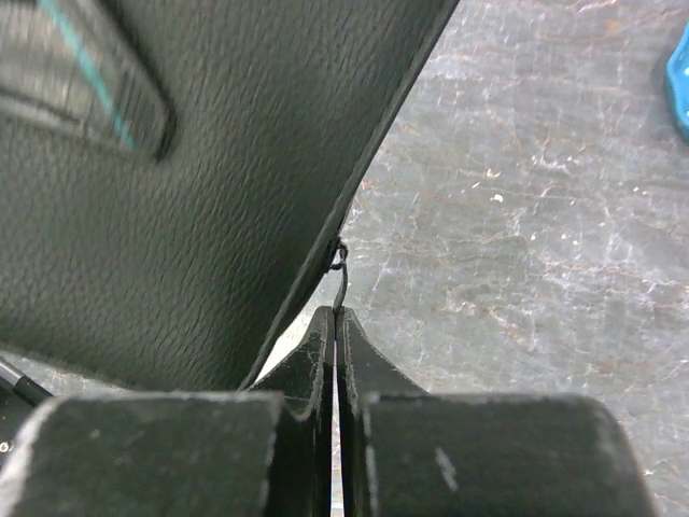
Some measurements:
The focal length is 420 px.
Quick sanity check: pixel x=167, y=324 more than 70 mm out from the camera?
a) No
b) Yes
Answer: b
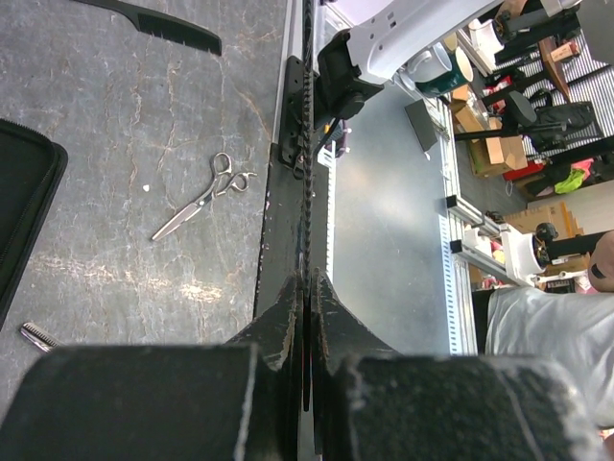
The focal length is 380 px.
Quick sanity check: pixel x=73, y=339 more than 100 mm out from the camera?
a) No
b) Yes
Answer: b
